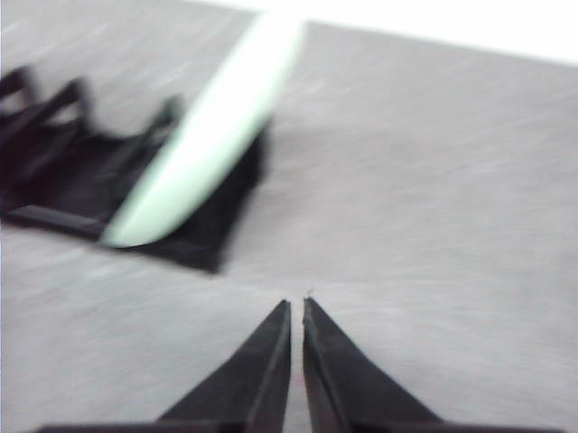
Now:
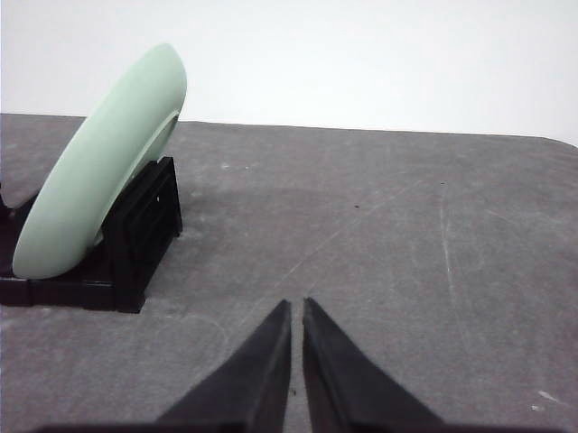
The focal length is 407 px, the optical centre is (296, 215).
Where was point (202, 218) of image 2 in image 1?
[286, 164]
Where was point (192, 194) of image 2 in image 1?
[279, 126]
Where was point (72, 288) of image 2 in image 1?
[163, 245]
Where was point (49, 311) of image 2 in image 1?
[143, 262]
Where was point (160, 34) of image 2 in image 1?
out of view
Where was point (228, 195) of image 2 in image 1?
[318, 132]
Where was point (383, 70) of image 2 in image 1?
out of view
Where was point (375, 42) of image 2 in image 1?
out of view
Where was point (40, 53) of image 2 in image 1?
out of view
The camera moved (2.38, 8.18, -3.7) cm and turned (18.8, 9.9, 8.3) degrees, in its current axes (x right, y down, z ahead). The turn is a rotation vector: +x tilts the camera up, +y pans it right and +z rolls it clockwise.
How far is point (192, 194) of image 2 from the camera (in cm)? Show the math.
Match in image 1: (279, 126)
Lens distortion: small
Without the rotation = (279, 126) rotated by (-18.8, -9.9, -8.3) degrees = (205, 269)
Disparity in y = 269 - 194 = 75 px
Pixels from centre = 269 - 215 = 54 px
Depth = (focal length * move down - pixels from centre * move ahead) / disparity = (407 * 8.18 - 54 * (-3.7)) / 75 = (3329.26 - (-199.8)) / 75 = 3529.06 / 75 = 47.1 cm
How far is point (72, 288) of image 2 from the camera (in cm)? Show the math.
Match in image 1: (163, 245)
Lens distortion: small
Without the rotation = (163, 245) rotated by (-18.8, -9.9, -8.3) degrees = (79, 425)
Disparity in y = 425 - 288 = 137 px
Pixels from centre = 425 - 215 = 210 px
Depth = (focal length * move down - pixels from centre * move ahead) / disparity = (407 * 8.18 - 210 * (-3.7)) / 137 = (3329.26 - (-777)) / 137 = 4106.26 / 137 = 30.0 cm
